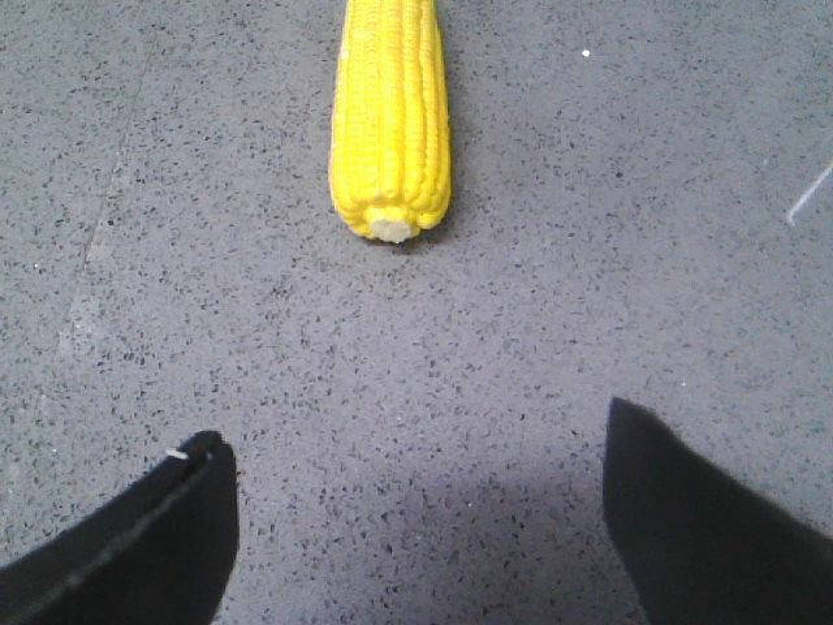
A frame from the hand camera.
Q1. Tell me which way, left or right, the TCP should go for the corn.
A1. left

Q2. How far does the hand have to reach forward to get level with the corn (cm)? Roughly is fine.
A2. 16

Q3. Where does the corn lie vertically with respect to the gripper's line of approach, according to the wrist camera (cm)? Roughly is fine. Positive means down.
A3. -4

